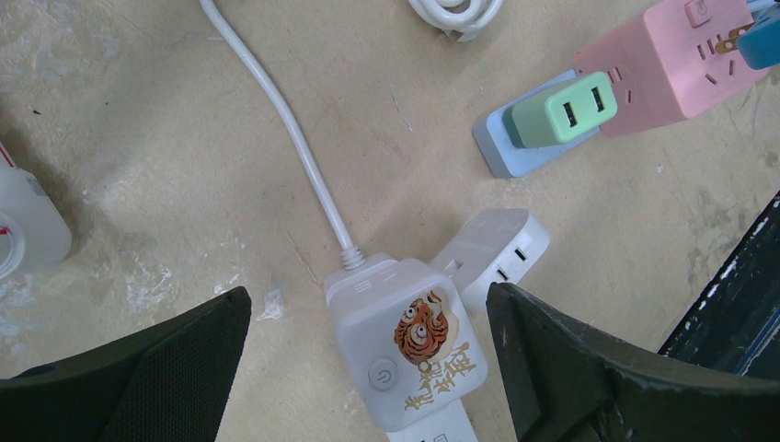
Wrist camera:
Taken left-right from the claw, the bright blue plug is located 15.5 cm to the right.
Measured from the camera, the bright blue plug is 15.8 cm away.
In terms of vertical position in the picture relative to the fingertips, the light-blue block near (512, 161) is further up.
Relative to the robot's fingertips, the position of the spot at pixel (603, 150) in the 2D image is higher.
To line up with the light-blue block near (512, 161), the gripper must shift right.
